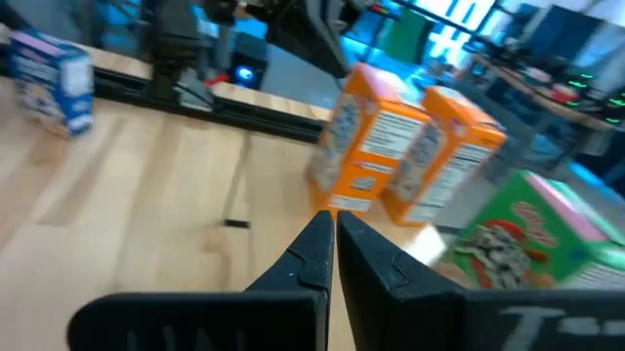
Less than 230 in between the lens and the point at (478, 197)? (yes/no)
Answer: Yes
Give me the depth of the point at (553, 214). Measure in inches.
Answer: 7.1 in
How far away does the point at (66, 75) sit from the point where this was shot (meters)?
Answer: 0.392 m
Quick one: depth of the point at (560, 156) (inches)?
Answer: 119.4 in
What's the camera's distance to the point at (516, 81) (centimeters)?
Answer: 299.3 cm
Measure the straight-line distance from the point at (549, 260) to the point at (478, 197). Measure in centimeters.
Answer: 276.6 cm
